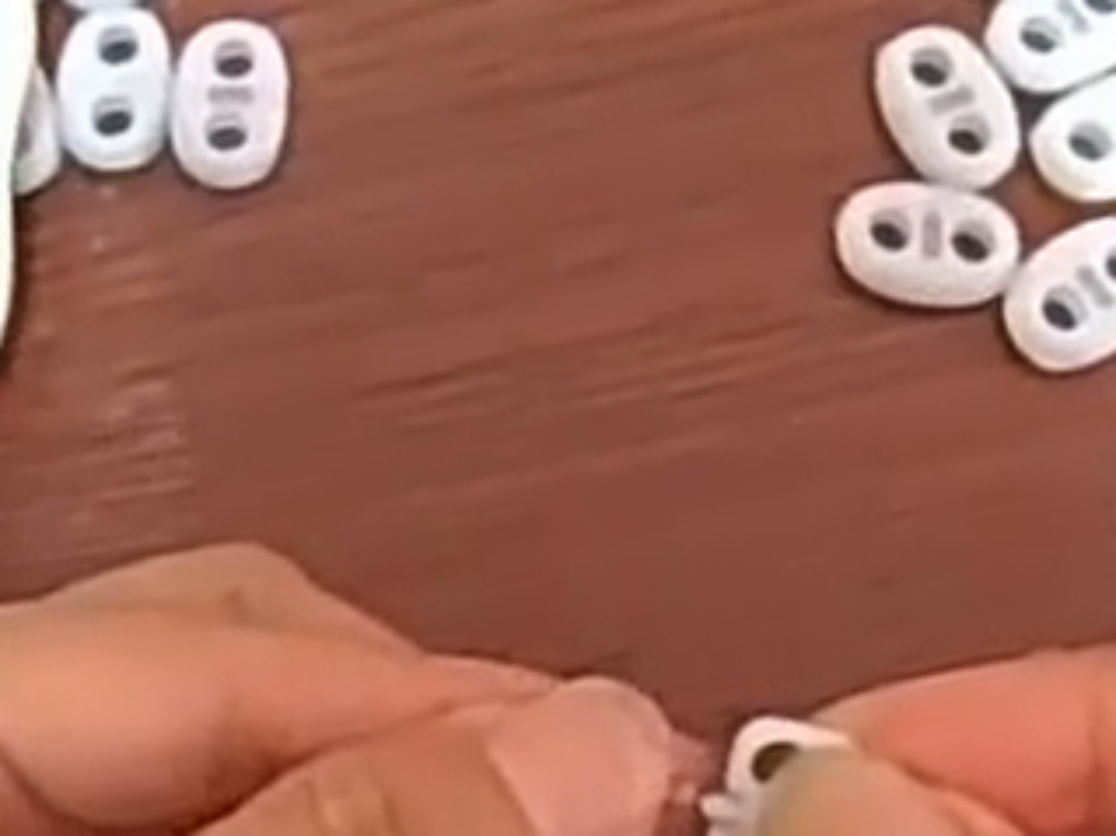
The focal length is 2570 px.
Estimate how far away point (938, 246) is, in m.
0.327
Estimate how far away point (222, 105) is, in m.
0.338
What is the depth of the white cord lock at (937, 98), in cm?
33.4
